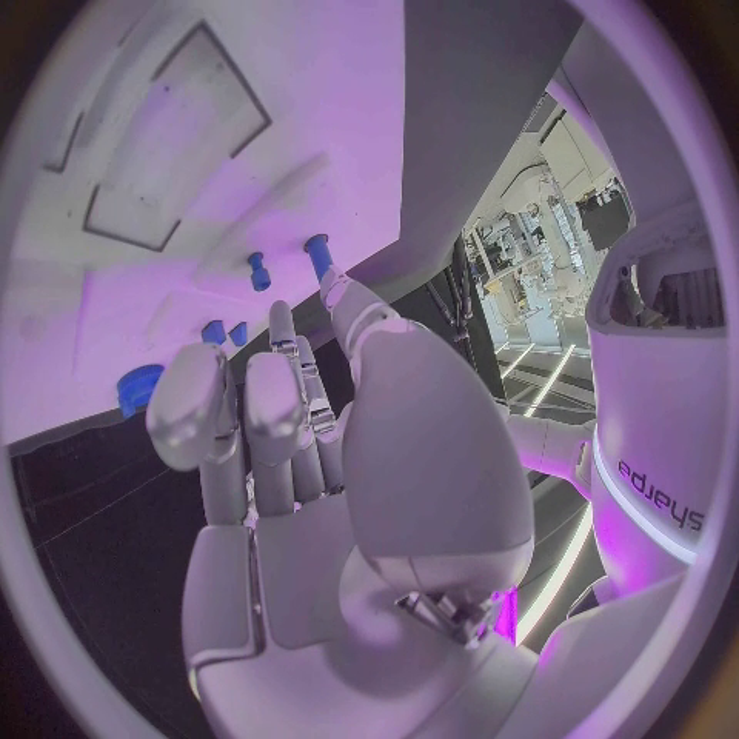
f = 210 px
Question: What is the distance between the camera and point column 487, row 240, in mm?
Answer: about 2564 mm

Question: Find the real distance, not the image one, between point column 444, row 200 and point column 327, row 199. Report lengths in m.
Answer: about 0.155 m

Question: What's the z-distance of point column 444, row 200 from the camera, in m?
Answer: about 0.199 m

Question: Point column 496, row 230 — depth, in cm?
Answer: about 248.8 cm

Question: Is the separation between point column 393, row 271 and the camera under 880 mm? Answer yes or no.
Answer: yes

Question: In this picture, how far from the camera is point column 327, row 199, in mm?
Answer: about 121 mm

